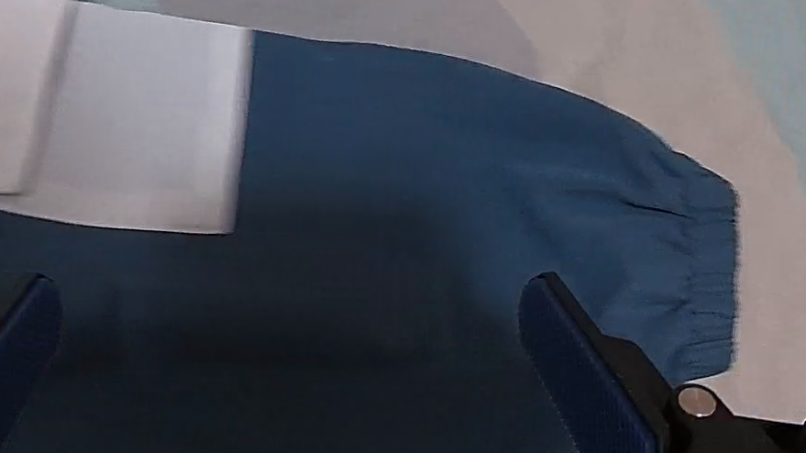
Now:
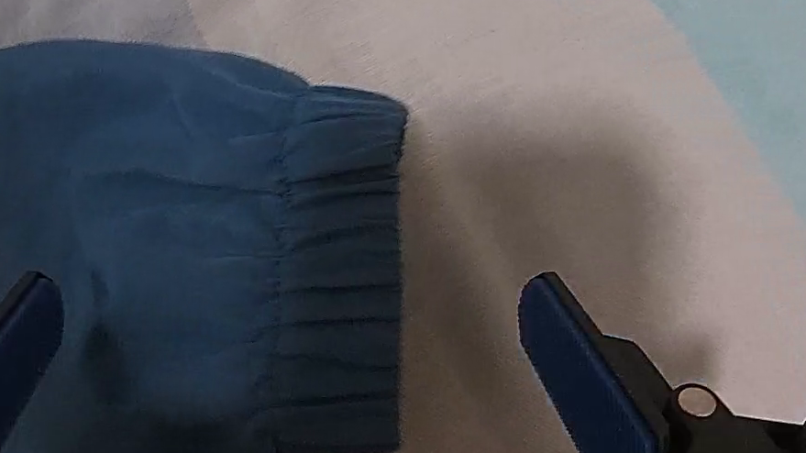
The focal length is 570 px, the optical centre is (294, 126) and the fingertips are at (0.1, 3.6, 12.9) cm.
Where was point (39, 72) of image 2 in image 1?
[456, 86]
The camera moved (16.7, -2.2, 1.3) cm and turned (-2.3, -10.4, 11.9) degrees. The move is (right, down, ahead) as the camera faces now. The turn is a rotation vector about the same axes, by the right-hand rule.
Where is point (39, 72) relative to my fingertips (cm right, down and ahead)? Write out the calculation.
In image 1: (456, 86)
Lens distortion: large, but it has little effect on this depth
Corrected for the turn = (456, 86) rotated by (2.3, 10.4, -11.9) degrees = (560, 13)
Parallax in x = 560 - 39 = 521 px
Pixels from centre = 560 - 294 = 266 px
Depth = (focal length * move right - pixels from centre * move ahead) / parallax = (570 * 16.7 - 266 * 1.3) / 521 = (9519 - 345.8) / 521 = 9173.2 / 521 = 17.6 cm
Right of the camera ≈ -8.5 cm
Down from the camera ≈ -1.8 cm
Offset = (right, down, depth) - fingertips = (-8.5, -1.8, 17.6) - (0.1, 3.6, 12.9) = (-8.6, -5.4, 4.7) cm
Is that point where the fingertips would close? no
